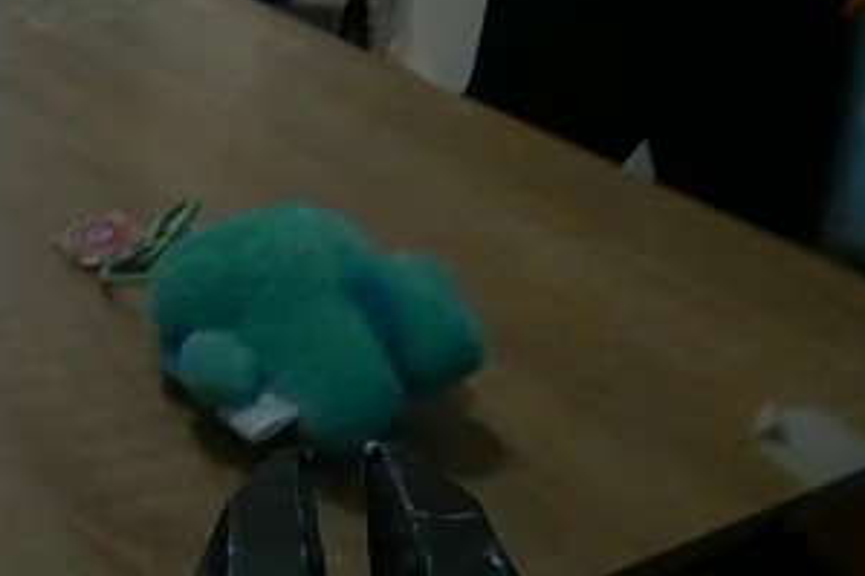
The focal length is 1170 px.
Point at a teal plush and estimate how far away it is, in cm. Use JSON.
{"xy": [308, 316], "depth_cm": 31.8}
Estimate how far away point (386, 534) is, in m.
0.10
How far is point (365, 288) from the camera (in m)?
0.33
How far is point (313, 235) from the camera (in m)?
0.34
